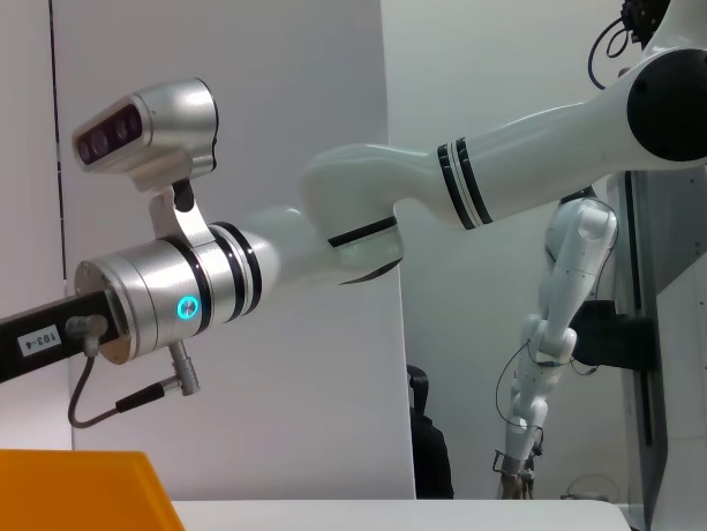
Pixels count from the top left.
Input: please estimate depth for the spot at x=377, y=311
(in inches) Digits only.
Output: 31.3
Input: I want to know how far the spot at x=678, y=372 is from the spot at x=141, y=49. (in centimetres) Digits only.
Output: 160.5
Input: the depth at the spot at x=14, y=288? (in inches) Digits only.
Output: 29.6
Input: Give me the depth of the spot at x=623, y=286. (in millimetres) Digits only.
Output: 2066
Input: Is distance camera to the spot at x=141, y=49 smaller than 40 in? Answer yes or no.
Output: yes
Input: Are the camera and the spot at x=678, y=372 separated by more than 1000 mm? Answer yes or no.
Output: yes
